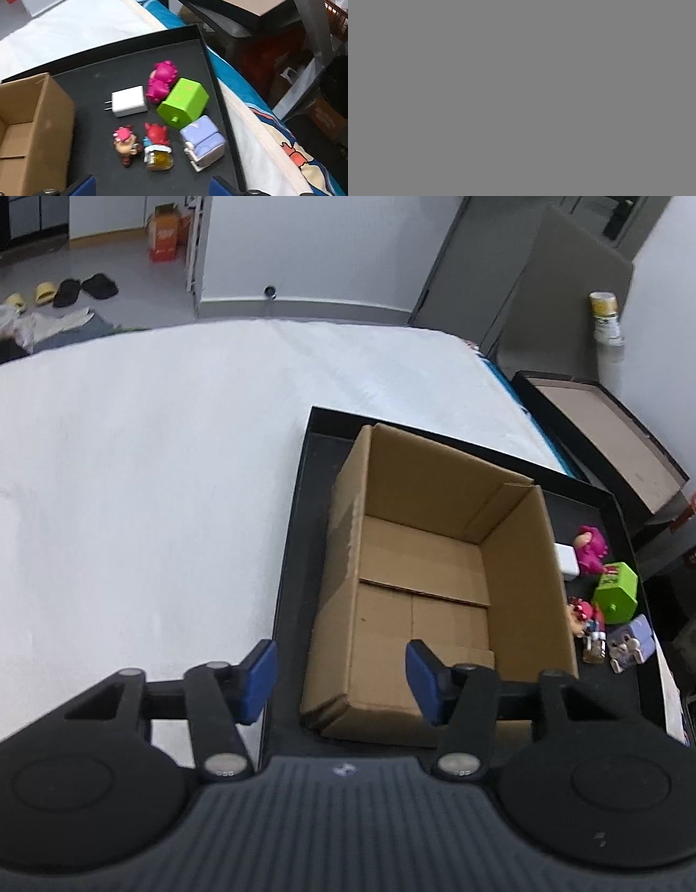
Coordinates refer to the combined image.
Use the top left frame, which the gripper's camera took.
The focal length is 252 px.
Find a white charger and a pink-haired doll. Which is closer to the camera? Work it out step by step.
White charger: pixel (129, 100), depth ≈ 37.0 cm
Pink-haired doll: pixel (125, 144), depth ≈ 32.1 cm
Compare the depths: 32.1 < 37.0
Closer: pink-haired doll
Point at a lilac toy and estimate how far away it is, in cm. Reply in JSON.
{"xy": [201, 143], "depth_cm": 28.6}
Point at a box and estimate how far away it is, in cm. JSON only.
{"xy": [10, 132], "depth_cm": 40.4}
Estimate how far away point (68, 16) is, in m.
0.588
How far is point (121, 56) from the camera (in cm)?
45.4
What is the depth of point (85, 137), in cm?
37.8
